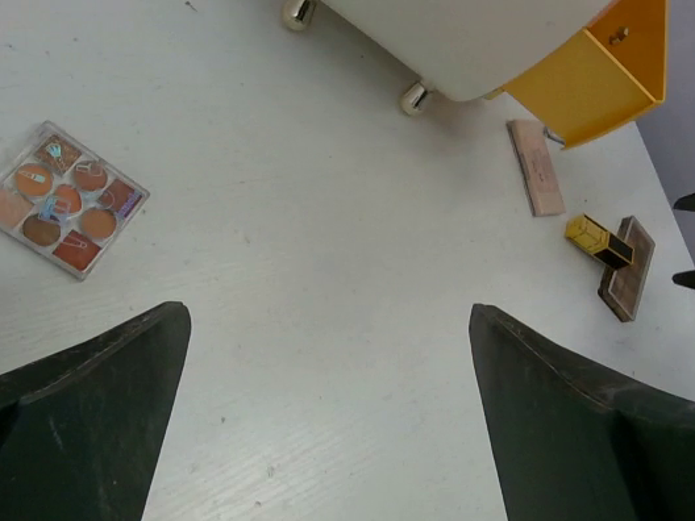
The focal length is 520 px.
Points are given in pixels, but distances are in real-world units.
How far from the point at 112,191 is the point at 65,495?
0.837ft

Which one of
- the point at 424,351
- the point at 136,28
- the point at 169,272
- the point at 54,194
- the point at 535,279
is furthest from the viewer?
the point at 535,279

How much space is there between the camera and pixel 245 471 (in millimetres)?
315

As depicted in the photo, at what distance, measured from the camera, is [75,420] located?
0.295 feet

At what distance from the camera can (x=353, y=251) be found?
39.8 cm

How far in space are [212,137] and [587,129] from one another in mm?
281

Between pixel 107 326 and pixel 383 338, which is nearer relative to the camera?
pixel 107 326

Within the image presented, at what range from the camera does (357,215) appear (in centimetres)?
40.9

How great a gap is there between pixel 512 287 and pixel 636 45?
0.225 metres

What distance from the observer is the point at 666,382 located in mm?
586

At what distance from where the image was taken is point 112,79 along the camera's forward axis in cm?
33.0

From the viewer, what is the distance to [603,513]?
0.073 meters

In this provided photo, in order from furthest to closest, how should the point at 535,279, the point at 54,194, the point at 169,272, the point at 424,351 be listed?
the point at 535,279 > the point at 424,351 > the point at 169,272 > the point at 54,194

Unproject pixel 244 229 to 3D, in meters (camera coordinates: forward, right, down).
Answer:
(0.354, -0.071, -0.021)

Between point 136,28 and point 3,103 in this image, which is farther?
point 136,28

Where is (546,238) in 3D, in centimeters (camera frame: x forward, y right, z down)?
(53.2, 20.5, -2.2)

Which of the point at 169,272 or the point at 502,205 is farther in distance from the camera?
the point at 502,205

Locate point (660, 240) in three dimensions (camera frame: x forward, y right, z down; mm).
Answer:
(658, 401, -26)

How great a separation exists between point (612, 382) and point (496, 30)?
29.8 centimetres

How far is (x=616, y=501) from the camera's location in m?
0.069

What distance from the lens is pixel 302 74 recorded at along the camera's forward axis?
41.3cm

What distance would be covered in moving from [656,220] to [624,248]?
0.161 m

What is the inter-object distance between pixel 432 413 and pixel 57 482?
34.5cm
